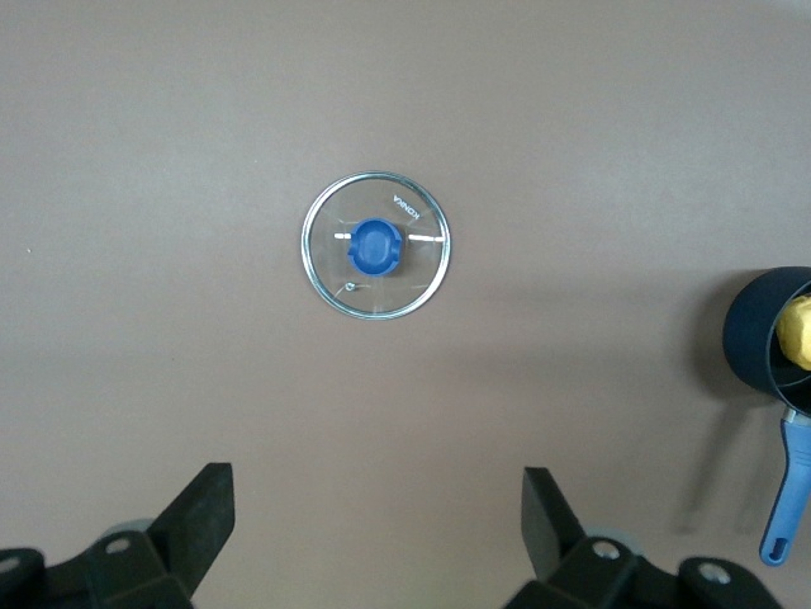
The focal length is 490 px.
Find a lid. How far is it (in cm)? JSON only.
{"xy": [376, 246], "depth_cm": 52.0}
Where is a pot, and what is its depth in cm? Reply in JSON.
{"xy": [757, 343], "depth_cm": 53.5}
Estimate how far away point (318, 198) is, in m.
0.56
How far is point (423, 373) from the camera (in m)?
0.60
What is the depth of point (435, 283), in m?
0.58
